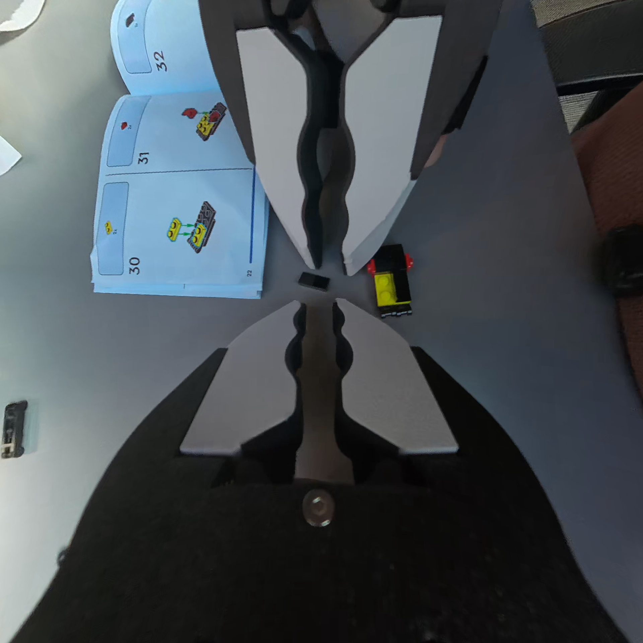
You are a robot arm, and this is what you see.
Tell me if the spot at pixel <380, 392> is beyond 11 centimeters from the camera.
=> No.
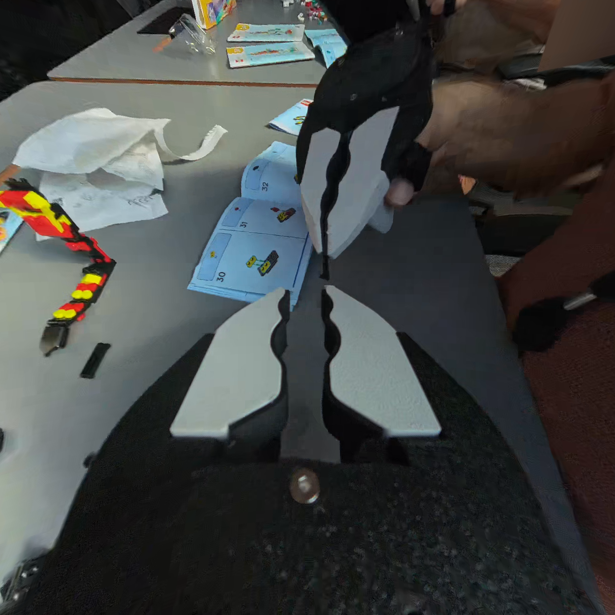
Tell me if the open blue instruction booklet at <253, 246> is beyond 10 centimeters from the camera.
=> Yes.
